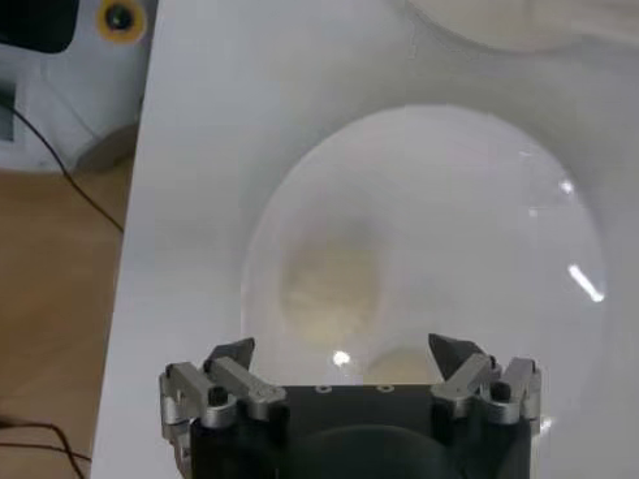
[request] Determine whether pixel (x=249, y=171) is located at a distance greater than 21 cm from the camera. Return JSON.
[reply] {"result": true}
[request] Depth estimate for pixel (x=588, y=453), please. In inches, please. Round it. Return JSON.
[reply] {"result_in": 15}
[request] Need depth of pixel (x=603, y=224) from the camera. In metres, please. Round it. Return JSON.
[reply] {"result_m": 0.39}
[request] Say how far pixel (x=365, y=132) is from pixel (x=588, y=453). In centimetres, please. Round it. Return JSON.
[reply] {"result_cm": 36}
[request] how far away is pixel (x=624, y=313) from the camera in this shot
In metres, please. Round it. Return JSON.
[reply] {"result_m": 0.39}
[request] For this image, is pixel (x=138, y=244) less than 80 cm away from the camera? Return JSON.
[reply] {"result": true}
